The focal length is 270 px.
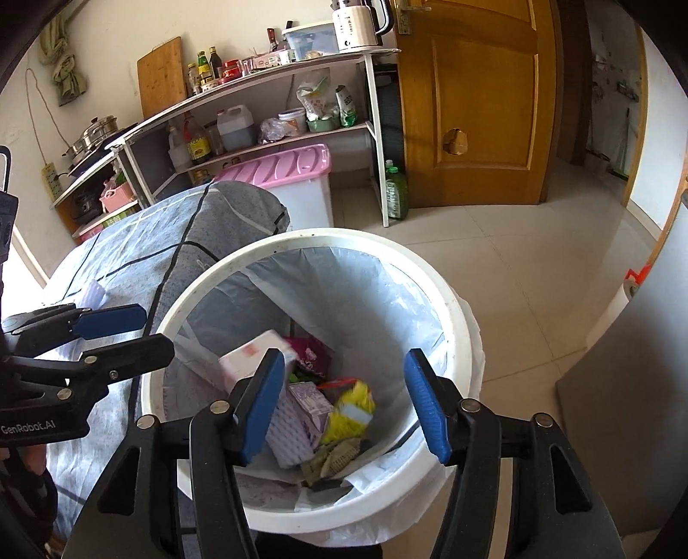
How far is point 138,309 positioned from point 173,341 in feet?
0.191

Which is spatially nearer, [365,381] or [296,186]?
[365,381]

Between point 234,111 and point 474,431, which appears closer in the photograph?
point 474,431

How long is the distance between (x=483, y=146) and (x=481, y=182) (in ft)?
0.596

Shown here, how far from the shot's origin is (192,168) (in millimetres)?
1066

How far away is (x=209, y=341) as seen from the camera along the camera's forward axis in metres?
0.234

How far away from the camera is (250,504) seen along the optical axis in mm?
105

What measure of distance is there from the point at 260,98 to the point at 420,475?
1405 mm

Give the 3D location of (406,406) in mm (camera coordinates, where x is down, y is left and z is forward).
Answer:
(93, -51, 190)

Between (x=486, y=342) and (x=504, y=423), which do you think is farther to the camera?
(x=486, y=342)

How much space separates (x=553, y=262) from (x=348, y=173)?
1.072m

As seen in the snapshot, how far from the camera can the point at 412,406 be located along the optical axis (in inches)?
7.04

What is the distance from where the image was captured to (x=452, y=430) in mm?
66

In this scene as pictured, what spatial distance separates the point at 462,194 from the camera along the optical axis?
3.563 ft

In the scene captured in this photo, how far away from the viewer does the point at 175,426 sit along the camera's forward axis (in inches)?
2.59

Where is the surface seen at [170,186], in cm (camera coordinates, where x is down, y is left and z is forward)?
(-51.1, 85.1, 103.8)

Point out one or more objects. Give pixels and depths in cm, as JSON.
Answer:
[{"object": "purple box", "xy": [308, 409], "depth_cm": 23.4}, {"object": "yellow wrapper", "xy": [351, 413], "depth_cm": 22.0}]

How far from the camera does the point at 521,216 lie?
103.9cm
